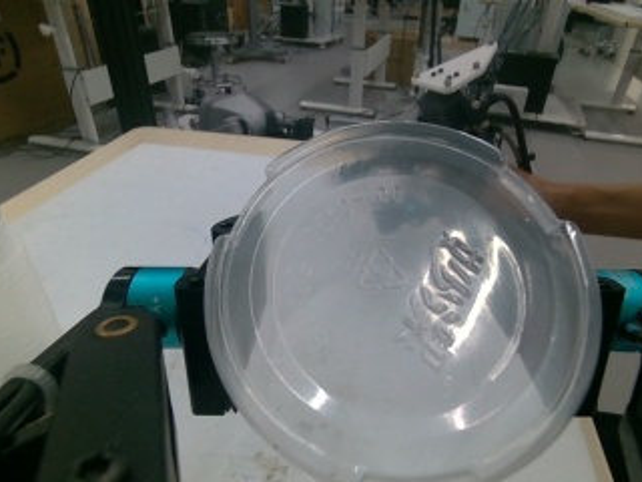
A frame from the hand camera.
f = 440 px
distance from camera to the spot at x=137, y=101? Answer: 1.31 m or so.
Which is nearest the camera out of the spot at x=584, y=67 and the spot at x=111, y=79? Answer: Pretty sure it's the spot at x=111, y=79.
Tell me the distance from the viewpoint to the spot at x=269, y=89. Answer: The spot at x=269, y=89 sits about 3.11 m away.
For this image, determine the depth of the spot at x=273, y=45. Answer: I'd estimate 4.33 m.
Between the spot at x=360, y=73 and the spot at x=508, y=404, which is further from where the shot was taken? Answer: It's the spot at x=360, y=73.
